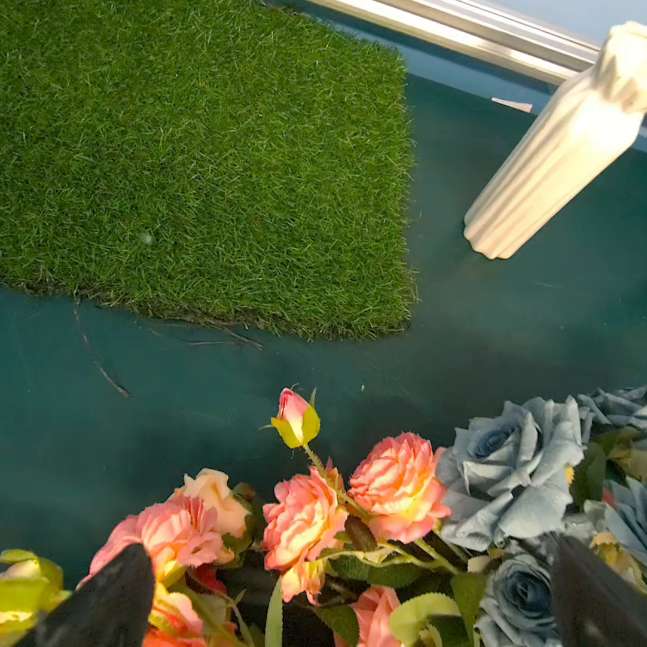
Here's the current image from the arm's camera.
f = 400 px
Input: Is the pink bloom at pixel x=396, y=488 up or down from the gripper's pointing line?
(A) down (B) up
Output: (A)
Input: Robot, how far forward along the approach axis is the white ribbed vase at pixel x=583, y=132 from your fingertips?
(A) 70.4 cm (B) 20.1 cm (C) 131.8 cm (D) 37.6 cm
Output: (B)
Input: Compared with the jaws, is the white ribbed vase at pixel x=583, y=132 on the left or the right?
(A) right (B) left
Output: (A)
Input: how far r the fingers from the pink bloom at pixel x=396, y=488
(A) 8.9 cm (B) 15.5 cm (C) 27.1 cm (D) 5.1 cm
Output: (B)
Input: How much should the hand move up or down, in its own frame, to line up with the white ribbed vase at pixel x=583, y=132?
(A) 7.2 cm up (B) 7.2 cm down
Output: (A)
